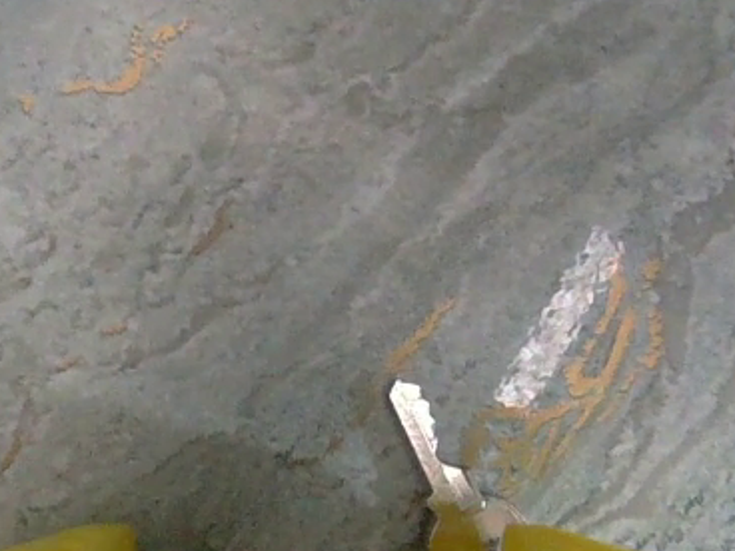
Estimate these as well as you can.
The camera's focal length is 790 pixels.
From where the picture was taken, the small silver yellow-capped key seen at x=418, y=438 is about 98 mm away.
The camera is separated from the grey marbled tabletop seen at x=158, y=94 by 90 mm.
The estimated depth of point x=556, y=482 from the camera is 101 mm.
The straight-line distance between the grey marbled tabletop seen at x=158, y=94 and the small silver yellow-capped key seen at x=418, y=438 is 52 mm.
Point x=312, y=210 is at a depth of 94 mm.
Measured from the camera, point x=374, y=236 is 96 mm away.
The actual distance between point x=150, y=254 and point x=182, y=464 is close to 26 mm.
distance from point x=374, y=236 to point x=66, y=92 is roughly 40 mm
